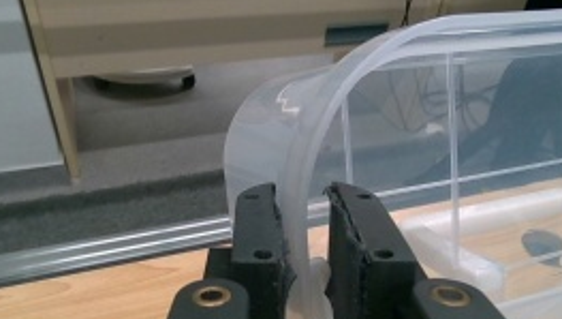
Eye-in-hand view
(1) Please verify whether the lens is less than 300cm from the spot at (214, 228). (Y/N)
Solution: Y
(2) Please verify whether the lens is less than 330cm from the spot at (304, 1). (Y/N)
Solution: Y
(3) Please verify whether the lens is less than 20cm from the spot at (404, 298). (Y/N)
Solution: Y
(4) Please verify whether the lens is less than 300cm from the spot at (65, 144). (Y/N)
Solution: Y
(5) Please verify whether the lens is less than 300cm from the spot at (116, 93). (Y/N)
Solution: Y
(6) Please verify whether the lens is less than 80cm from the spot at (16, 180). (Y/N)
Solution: N
